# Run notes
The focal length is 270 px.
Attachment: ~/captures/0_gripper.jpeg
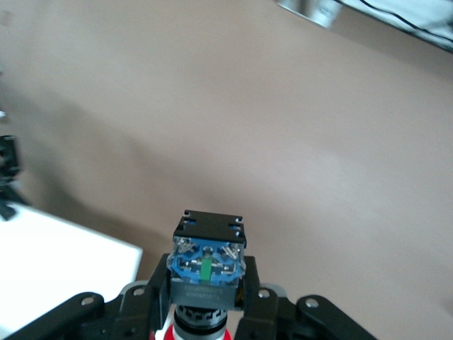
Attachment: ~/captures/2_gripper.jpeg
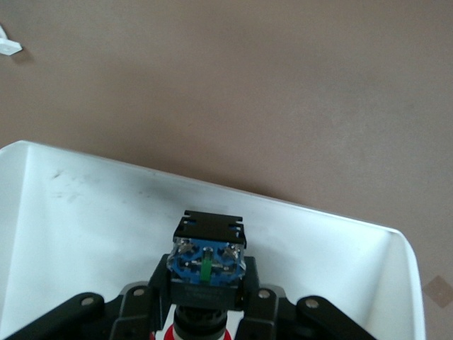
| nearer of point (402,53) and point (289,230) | point (289,230) |
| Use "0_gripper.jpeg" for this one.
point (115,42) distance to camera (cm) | 49 |
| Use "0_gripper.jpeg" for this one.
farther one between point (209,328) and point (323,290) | point (323,290) |
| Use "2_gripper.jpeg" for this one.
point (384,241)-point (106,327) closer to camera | point (106,327) |
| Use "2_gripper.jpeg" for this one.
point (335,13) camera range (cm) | 29 |
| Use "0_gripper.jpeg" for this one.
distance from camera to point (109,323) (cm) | 11 |
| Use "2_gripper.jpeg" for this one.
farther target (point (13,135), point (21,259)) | point (13,135) |
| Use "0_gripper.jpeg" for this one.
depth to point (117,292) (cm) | 36 |
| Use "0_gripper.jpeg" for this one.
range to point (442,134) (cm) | 38 |
